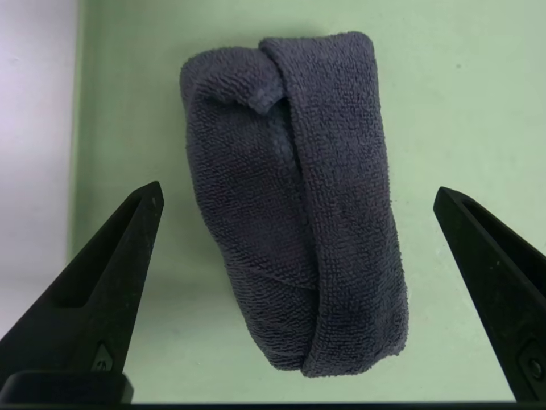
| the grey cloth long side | 10.8 centimetres |
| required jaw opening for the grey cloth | 6.1 centimetres |
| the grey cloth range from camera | 10.7 centimetres |
